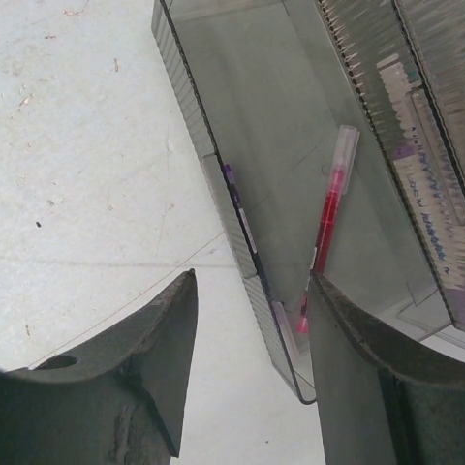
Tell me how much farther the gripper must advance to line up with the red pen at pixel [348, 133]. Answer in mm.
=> 145
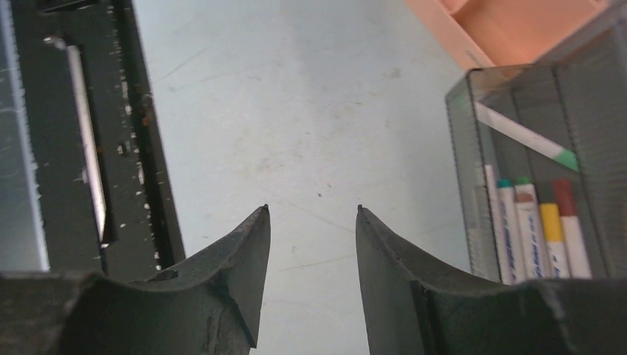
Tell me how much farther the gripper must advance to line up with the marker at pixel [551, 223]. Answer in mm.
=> 49
